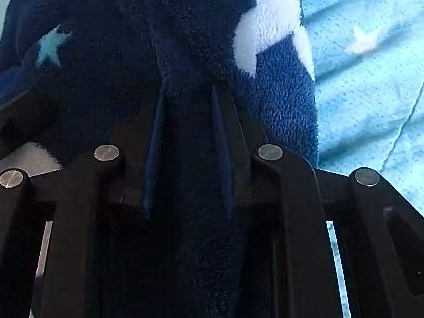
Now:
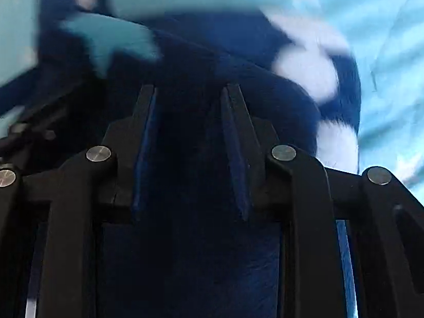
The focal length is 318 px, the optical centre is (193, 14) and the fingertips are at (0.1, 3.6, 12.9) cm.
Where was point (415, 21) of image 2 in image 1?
out of view
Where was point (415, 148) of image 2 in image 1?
[374, 21]
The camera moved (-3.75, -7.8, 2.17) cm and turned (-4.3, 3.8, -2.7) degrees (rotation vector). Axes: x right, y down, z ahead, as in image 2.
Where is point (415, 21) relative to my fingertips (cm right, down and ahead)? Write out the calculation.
Same point in image 1: out of view, so can't triangulate
Depth ~ 17.2 cm
Right of the camera ~ 14.6 cm
Down from the camera ~ 0.5 cm
Offset = (right, down, depth) - fingertips = (14.6, 0.5, 17.2) - (0.1, 3.6, 12.9) = (14.5, -3.1, 4.3) cm
Between the fingers? no
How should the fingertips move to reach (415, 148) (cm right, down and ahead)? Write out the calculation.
Same point in image 1: (374, 21)
Lens distortion: too large to triangulate
Depth ~ 13.3 cm
Right of the camera ~ 12.4 cm
Down from the camera ~ 7.5 cm
Offset = (right, down, depth) - fingertips = (12.4, 7.5, 13.3) - (0.1, 3.6, 12.9) = (12.3, 3.9, 0.4) cm
Between the fingers? no
